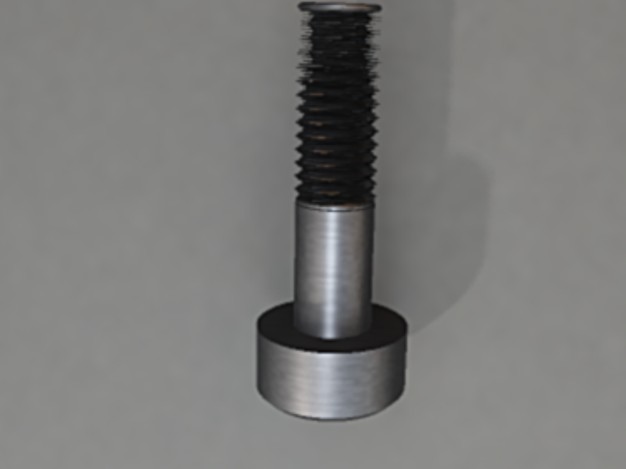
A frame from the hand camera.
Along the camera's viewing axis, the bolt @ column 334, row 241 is 18.2 centimeters out.
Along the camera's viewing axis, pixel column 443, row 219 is 20.5 centimeters out.
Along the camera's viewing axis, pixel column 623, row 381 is 20.8 centimeters out.
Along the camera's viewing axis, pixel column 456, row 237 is 20.6 centimeters out.
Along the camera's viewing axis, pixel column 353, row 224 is 18.2 centimeters out.
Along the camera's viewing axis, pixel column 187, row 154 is 21.4 centimeters out.
